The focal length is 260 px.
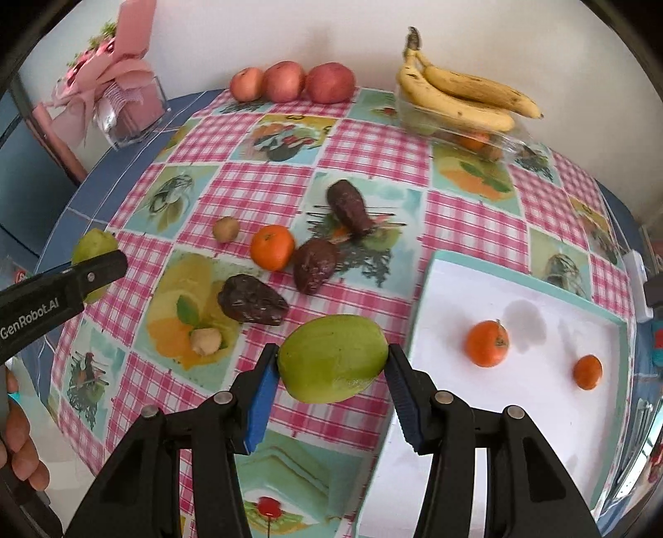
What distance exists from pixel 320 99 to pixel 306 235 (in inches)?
9.97

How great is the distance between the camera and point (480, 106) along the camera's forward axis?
22.0 centimetres

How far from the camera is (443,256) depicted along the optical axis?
0.188 metres

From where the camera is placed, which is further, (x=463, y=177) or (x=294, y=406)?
(x=463, y=177)

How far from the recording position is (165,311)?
0.683 ft

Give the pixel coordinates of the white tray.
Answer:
(538,298)

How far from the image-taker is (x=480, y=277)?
0.194 metres

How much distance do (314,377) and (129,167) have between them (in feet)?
1.608

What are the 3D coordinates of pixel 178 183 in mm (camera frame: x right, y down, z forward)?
(-201, -133, 275)

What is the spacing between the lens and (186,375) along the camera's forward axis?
0.184 meters

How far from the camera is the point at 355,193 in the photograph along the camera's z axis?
21.4 cm

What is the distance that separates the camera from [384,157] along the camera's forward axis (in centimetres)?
26.0

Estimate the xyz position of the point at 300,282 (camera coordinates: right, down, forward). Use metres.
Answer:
(-0.023, -0.001, 0.192)

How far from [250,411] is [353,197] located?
0.188 meters

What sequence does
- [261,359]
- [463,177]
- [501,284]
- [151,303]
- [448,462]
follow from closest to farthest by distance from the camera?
[448,462], [261,359], [501,284], [151,303], [463,177]

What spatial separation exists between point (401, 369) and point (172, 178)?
1.184 feet

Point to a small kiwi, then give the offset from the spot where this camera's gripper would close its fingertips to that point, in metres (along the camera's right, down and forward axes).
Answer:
[226,229], offset (-0.096, -0.087, 0.086)

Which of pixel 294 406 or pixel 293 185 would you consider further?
pixel 293 185

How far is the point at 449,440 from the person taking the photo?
0.057 metres
